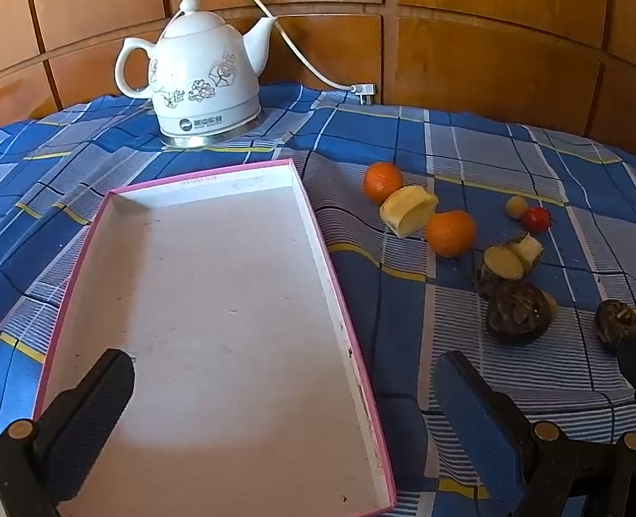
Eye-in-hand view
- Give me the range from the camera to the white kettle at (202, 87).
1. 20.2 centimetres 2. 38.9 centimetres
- 2
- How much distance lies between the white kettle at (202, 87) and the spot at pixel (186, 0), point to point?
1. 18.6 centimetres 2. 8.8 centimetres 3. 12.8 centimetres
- 3
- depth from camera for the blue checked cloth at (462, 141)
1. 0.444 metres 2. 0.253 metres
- 1
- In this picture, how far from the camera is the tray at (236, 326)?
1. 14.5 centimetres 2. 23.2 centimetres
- 2
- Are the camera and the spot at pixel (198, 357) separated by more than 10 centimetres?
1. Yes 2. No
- 1
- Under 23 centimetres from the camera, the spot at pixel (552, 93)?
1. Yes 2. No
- 2
